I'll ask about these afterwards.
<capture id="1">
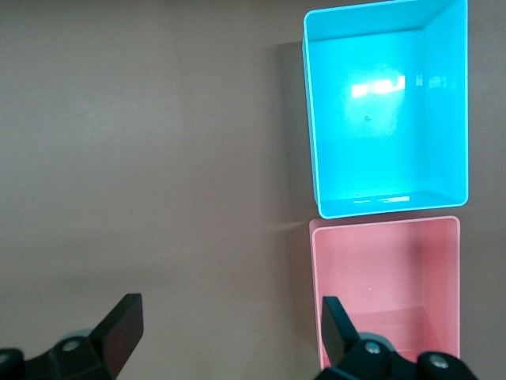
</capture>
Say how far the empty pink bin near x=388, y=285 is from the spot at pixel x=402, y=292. A string stretched from the empty pink bin near x=388, y=285 to the spot at pixel x=402, y=292 would measure 3.2cm.
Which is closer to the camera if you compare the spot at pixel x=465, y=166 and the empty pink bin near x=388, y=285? In the depth comparison of the spot at pixel x=465, y=166 and the empty pink bin near x=388, y=285, the closer one is the spot at pixel x=465, y=166.
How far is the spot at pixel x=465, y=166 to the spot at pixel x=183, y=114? Straight-line distance, the spot at pixel x=465, y=166 to the spot at pixel x=183, y=114: 48.8cm.
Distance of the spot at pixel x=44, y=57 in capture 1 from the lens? The range from the camera to the spot at pixel x=44, y=57 in capture 1 is 57.3cm.
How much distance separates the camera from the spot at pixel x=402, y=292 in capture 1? The depth of the spot at pixel x=402, y=292 in capture 1 is 61.0cm.
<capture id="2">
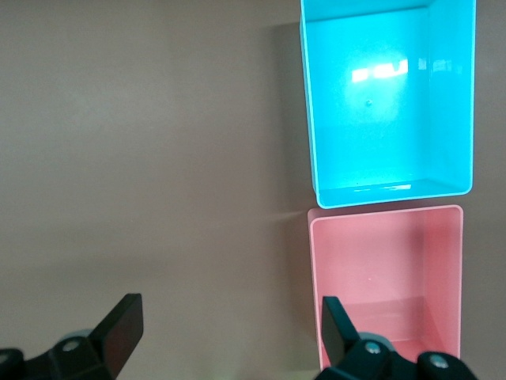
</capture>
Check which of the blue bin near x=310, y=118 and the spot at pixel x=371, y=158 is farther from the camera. Comparing how far the blue bin near x=310, y=118 and the spot at pixel x=371, y=158 are from the camera, the farther is the spot at pixel x=371, y=158.
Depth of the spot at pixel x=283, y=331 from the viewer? The camera is separated from the spot at pixel x=283, y=331 by 62.6cm.
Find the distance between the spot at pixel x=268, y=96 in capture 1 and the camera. The camera sees the spot at pixel x=268, y=96 in capture 1 at a depth of 56.9cm.
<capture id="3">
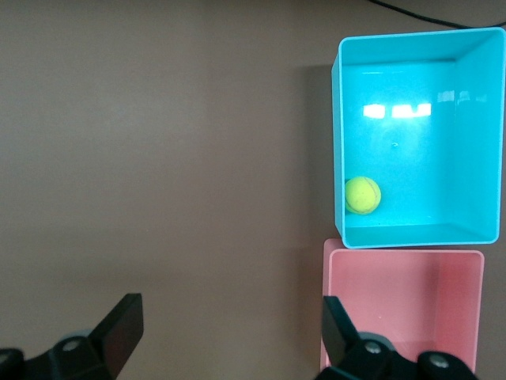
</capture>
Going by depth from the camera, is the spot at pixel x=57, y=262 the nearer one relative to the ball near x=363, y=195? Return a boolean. False
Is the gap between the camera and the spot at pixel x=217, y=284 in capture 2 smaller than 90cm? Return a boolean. True
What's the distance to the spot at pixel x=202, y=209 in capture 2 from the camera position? The camera is separated from the spot at pixel x=202, y=209 in capture 2 by 58.8cm.
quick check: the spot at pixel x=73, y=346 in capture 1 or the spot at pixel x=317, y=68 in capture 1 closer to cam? Between the spot at pixel x=73, y=346 in capture 1 and the spot at pixel x=317, y=68 in capture 1, the one closer to the camera is the spot at pixel x=73, y=346 in capture 1.
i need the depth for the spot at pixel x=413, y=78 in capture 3 The spot at pixel x=413, y=78 in capture 3 has a depth from the camera of 54.5cm.
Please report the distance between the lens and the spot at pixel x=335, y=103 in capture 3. The depth of the spot at pixel x=335, y=103 in capture 3 is 52.1cm.
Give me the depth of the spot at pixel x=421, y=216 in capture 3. The estimated depth of the spot at pixel x=421, y=216 in capture 3 from the camera is 56.8cm.
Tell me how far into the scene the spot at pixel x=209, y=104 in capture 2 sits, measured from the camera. The range from the camera to the spot at pixel x=209, y=104 in capture 2 is 55.4cm.
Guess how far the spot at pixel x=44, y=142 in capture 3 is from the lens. The depth of the spot at pixel x=44, y=142 in capture 3 is 58.8cm.
